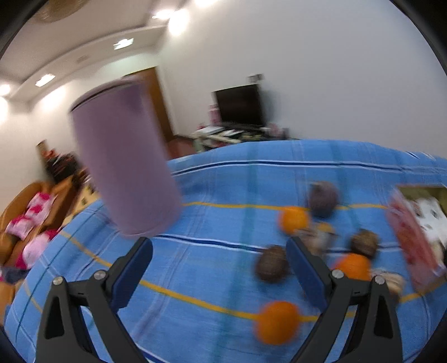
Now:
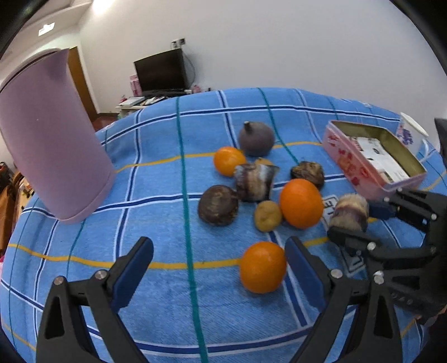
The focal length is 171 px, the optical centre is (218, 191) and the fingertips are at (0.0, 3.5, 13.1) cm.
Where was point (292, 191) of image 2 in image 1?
[342, 265]
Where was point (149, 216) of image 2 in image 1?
[205, 257]
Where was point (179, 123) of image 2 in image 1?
[252, 170]
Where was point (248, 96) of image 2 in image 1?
[320, 150]
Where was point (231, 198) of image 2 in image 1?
[284, 261]
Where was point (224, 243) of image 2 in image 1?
[267, 300]
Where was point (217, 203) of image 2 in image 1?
[272, 263]
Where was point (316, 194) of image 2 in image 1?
[365, 267]
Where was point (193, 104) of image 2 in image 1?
[267, 152]
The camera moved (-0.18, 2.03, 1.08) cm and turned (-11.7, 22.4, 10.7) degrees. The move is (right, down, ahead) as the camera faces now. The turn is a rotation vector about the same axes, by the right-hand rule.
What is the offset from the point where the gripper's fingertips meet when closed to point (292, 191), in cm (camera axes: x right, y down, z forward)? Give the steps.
Same point in image 1: (342, 265)
Lens distortion: too large to triangulate
Depth by eye ≈ 13.9 cm
Right of the camera ≈ 6.4 cm
Down from the camera ≈ 0.0 cm
From the fingertips = (right, down, depth) − fingertips = (6.4, 0.0, 13.9) − (0.0, 3.5, 13.1) = (6.4, -3.5, 0.8) cm
Between the fingers? no
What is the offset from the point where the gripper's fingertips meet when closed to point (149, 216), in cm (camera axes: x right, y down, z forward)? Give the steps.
Same point in image 1: (205, 257)
Lens distortion: too large to triangulate
Depth by eye ≈ 17.6 cm
Right of the camera ≈ -7.6 cm
Down from the camera ≈ 2.8 cm
From the fingertips = (right, down, depth) − fingertips = (-7.6, 2.8, 17.6) − (0.0, 3.5, 13.1) = (-7.6, -0.7, 4.5) cm
Between the fingers? no
